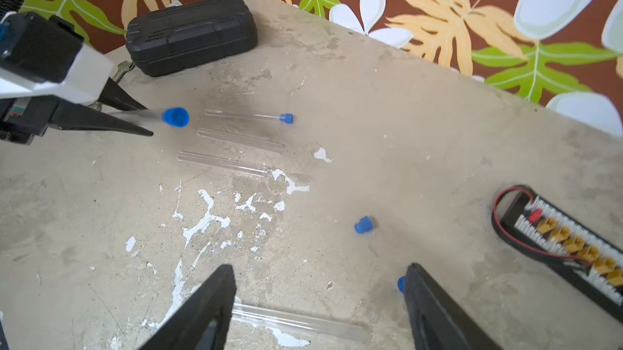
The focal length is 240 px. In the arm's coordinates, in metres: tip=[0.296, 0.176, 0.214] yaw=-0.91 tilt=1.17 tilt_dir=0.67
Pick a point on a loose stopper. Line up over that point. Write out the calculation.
Loose stopper: at (363, 225)
Where the gripper would land: (320, 329)
Offset right in the image: about 0.053 m
Offset up in the image: about 0.096 m
Image right, in the arm's axes = (cos(yaw), sin(yaw)) = (cos(-0.91), sin(-0.91)) = (0.614, -0.790)
Image up, in the arm's axes = (-sin(yaw), cos(yaw)) = (0.790, 0.614)
Move = offset right * image right + offset up * image up = 0.053 * (0.614, -0.790) + 0.096 * (0.790, 0.614) = (0.108, 0.017) m
Goal = tip + move = (0.296, 0.176) + (0.108, 0.017) = (0.404, 0.193) m
Length of the move = sqrt(0.108^2 + 0.017^2) = 0.109 m
Already lined up (within 0.02 m)? 0.109 >= 0.02, so no
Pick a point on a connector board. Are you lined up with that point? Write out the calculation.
Connector board: at (582, 261)
Where the gripper would land: (320, 329)
Offset right in the image: about 0.285 m
Offset up in the image: about 0.057 m
Image right, in the arm's axes = (cos(yaw), sin(yaw)) = (cos(-0.91), sin(-0.91)) = (0.614, -0.790)
Image up, in the arm's axes = (-sin(yaw), cos(yaw)) = (0.790, 0.614)
Move = offset right * image right + offset up * image up = 0.285 * (0.614, -0.790) + 0.057 * (0.790, 0.614) = (0.220, -0.190) m
Goal = tip + move = (0.296, 0.176) + (0.220, -0.190) = (0.516, -0.014) m
Length of the move = sqrt(0.220^2 + (-0.190)^2) = 0.291 m
Lined up (within 0.02 m)? 0.291 >= 0.02, so no
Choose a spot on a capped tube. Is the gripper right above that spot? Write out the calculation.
Capped tube: at (247, 116)
Where the gripper would land: (320, 329)
Offset right in the image: about -0.132 m
Offset up in the image: about 0.284 m
Image right, in the arm's axes = (cos(yaw), sin(yaw)) = (cos(-0.91), sin(-0.91)) = (0.614, -0.790)
Image up, in the arm's axes = (-sin(yaw), cos(yaw)) = (0.790, 0.614)
Move = offset right * image right + offset up * image up = -0.132 * (0.614, -0.790) + 0.284 * (0.790, 0.614) = (0.143, 0.279) m
Goal = tip + move = (0.296, 0.176) + (0.143, 0.279) = (0.439, 0.455) m
Length of the move = sqrt(0.143^2 + 0.279^2) = 0.314 m
Lined up (within 0.02 m)? 0.314 >= 0.02, so no
